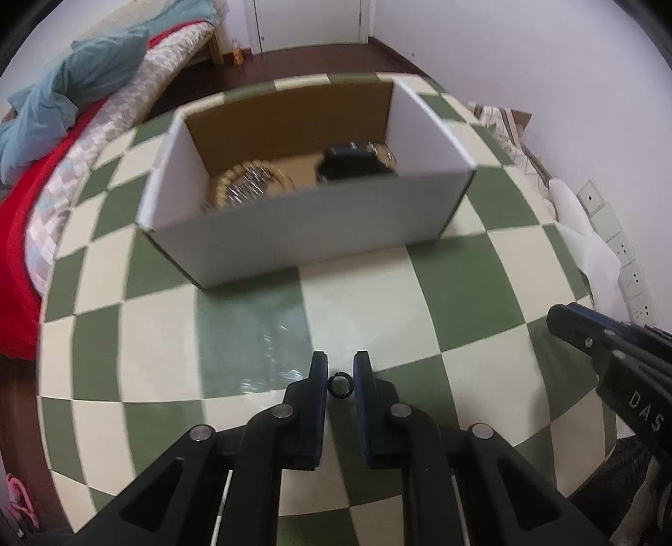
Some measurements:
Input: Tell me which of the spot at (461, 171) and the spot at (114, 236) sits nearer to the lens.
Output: The spot at (461, 171)
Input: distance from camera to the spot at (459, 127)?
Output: 26.3 cm
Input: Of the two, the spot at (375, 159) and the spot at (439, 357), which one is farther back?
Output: The spot at (375, 159)
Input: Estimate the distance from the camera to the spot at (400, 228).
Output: 16.0 cm
